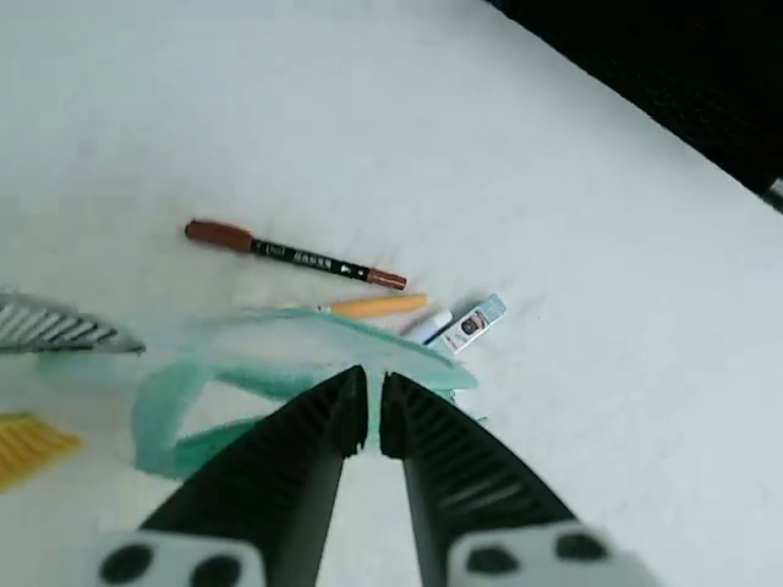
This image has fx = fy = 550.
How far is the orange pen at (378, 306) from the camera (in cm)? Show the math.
True size ≈ 6.4 cm
Edge pixels: (329, 312), (427, 302)
Size in pixels = √((427 − 329)² + (312 − 302)²) = 99 px
Depth = focal length × true size ÷ size in pixels = 550 × 6.4 ÷ 99 = 35.6 cm
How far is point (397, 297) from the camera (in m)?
0.358
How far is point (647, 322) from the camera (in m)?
0.395
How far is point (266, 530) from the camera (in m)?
0.082
